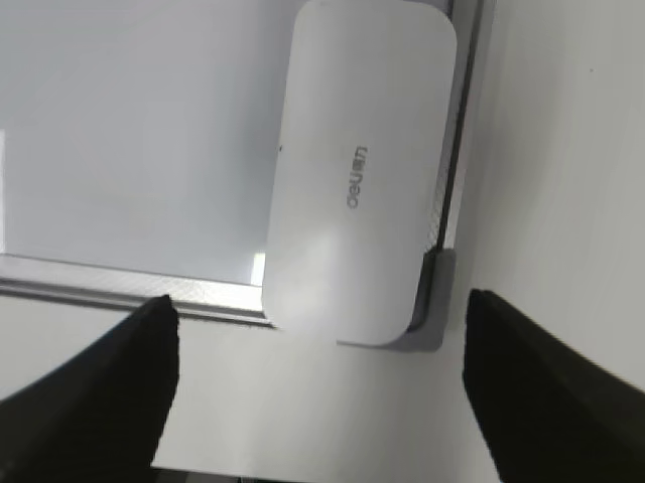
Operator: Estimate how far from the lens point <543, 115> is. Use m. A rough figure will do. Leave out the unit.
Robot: 0.21
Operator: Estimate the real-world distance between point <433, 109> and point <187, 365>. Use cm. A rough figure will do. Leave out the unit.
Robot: 16
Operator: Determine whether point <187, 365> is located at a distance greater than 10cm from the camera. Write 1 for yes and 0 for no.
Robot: 1
